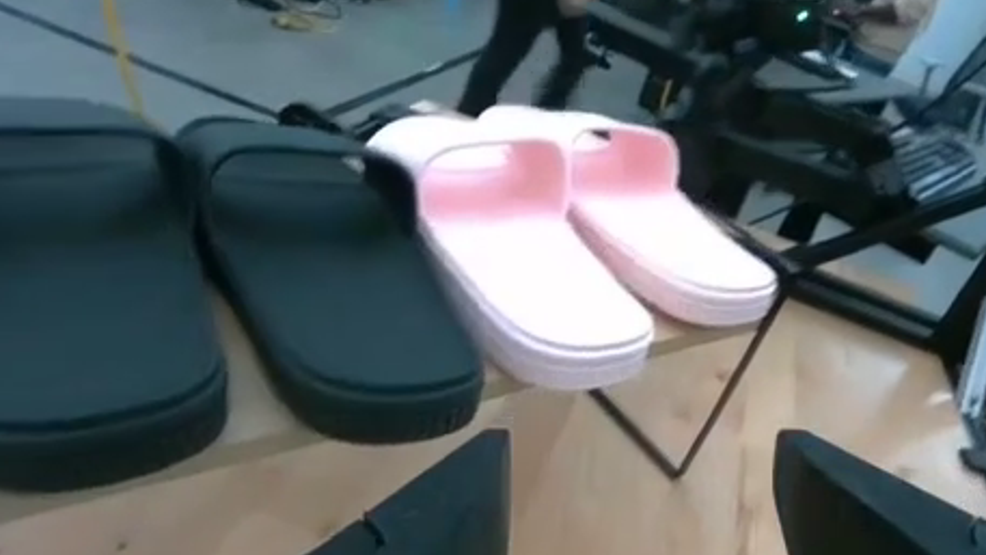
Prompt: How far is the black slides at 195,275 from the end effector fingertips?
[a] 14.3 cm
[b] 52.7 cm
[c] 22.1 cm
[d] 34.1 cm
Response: [c]

